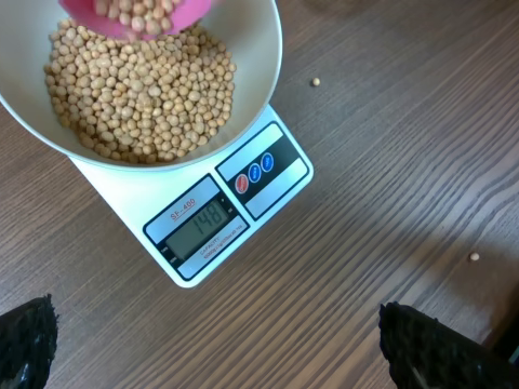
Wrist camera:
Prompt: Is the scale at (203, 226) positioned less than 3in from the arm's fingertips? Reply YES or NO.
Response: NO

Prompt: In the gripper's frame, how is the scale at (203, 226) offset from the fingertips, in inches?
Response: 0.7 to the left / 2.8 down / 6.5 forward

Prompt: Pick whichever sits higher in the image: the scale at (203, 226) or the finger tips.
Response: the scale at (203, 226)

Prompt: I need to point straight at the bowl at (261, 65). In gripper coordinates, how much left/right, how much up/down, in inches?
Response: 0.9 to the right / 1.9 up

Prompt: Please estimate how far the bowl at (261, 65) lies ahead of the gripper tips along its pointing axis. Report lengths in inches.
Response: 6.7

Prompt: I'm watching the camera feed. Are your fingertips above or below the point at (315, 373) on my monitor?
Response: above

